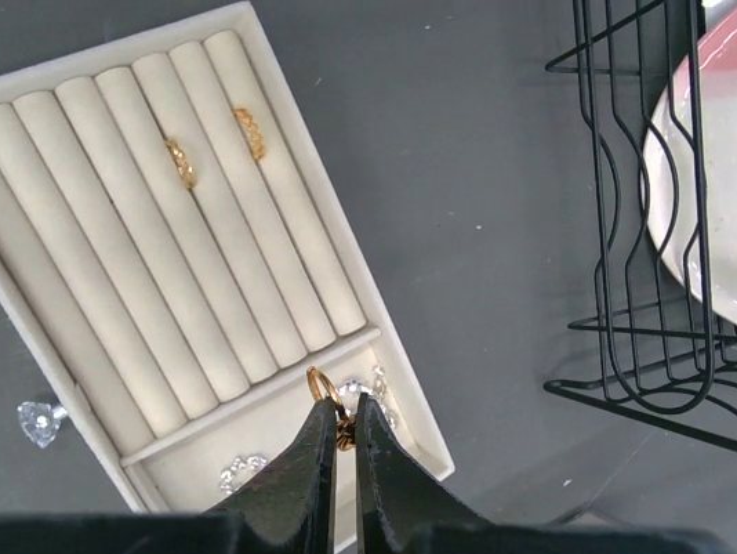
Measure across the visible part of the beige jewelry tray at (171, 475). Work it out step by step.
Physical span ≈ 13.5 cm
Edges: (33, 355), (345, 218)
Span in pixels = sqrt((345 - 33)^2 + (355 - 218)^2) = 341 px
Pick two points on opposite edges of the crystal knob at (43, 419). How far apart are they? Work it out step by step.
Physical span ≈ 1.6 cm
Edges: (26, 402), (56, 433)
Span in pixels = sqrt((56 - 26)^2 + (433 - 402)^2) = 43 px
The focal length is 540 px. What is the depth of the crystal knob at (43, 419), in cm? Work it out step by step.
Depth = focal length * physical span / span in pixels = 540 * 1.6 / 43 = 20.1 cm
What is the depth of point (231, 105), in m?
0.225
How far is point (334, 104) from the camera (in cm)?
25.9
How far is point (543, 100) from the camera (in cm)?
30.6
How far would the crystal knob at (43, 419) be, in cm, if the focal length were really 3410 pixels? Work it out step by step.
Depth = focal length * physical span / span in pixels = 3410 * 1.6 / 43 = 126.9 cm
